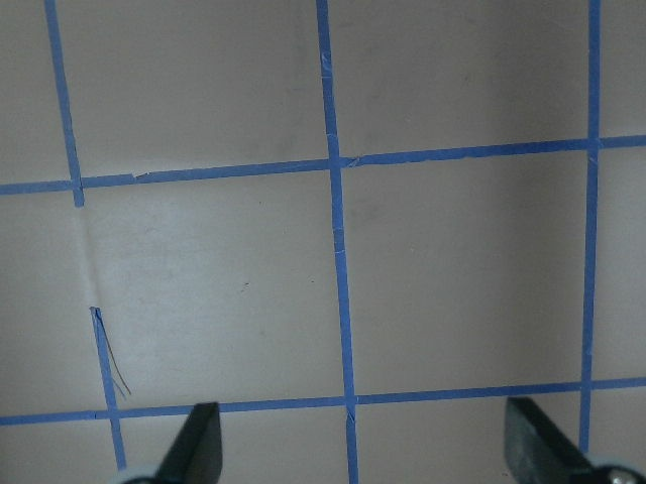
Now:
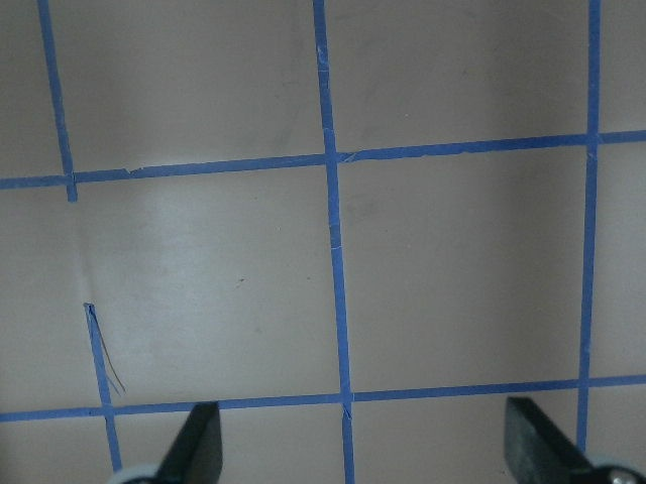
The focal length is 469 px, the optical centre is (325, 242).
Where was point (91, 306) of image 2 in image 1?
[97, 309]
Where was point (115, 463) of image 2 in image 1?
[120, 465]
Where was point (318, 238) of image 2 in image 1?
[322, 242]
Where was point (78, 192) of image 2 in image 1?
[85, 197]
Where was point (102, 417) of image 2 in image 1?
[107, 421]
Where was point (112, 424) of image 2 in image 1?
[117, 427]
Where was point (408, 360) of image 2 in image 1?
[411, 363]
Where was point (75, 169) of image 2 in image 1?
[82, 175]
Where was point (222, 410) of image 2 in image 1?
[225, 413]
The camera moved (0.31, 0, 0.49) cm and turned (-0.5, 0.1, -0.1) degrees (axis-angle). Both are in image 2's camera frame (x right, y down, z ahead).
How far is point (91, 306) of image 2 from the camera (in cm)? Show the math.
In image 1: (97, 309)
Lens distortion: small
Corrected for the turn = (97, 309) rotated by (0.5, -0.1, 0.1) degrees = (96, 304)
Disparity in x = 96 - 91 = 5 px, too small to triangulate
Depth by eye: about 46.6 cm
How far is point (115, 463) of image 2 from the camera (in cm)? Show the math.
In image 1: (120, 465)
Lens distortion: small
Corrected for the turn = (120, 465) rotated by (0.5, -0.1, 0.1) degrees = (119, 460)
Disparity in x = 119 - 115 = 4 px, too small to triangulate
Depth by eye: about 50.0 cm
